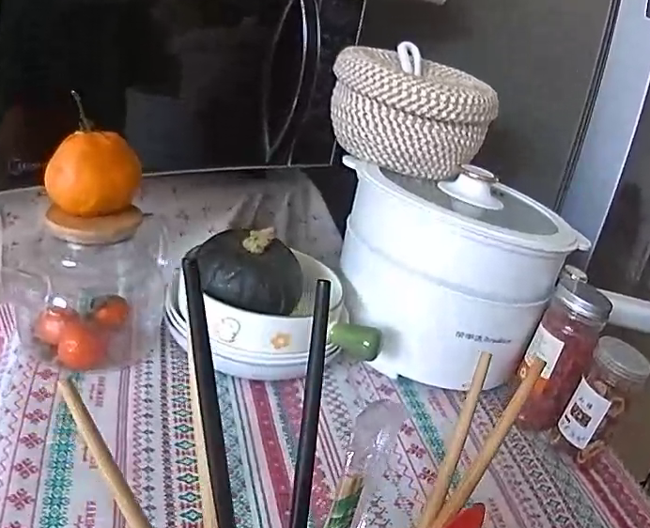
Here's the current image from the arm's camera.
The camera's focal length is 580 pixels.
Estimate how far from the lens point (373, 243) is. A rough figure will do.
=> About 54 centimeters.
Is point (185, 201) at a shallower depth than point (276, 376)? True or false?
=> False.
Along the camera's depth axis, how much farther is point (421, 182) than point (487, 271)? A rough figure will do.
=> About 8 centimeters.
